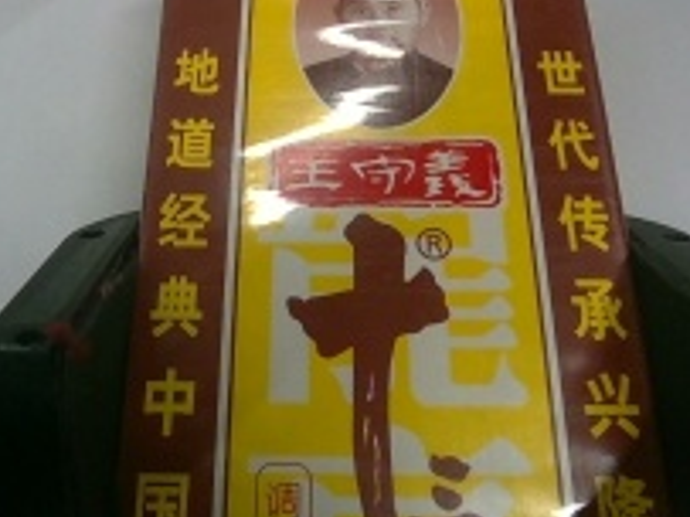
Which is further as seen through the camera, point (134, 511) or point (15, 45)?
point (15, 45)

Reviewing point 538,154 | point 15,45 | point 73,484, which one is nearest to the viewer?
point 73,484

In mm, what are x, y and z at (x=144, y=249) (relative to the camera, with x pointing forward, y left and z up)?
(79, 22, 1)

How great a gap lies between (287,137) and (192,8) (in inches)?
0.92

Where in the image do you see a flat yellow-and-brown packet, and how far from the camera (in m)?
(375, 277), 0.078 m

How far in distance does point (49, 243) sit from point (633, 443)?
8.7 cm

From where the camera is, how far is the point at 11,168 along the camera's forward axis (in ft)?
0.386

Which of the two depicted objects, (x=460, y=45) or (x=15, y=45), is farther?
(x=15, y=45)

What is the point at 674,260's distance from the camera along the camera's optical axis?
78 mm

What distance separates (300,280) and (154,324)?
0.016 m

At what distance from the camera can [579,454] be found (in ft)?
0.235

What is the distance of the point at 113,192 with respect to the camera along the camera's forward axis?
0.116m

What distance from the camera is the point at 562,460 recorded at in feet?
0.235

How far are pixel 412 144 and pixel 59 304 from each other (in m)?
0.042

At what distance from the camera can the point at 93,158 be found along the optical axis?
0.389 ft

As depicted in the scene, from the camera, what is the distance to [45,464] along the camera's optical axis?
6.2 cm

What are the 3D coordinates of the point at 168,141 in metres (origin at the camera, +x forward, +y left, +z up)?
(0.084, 0.021, 0.014)

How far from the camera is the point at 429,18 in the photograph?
9.2cm
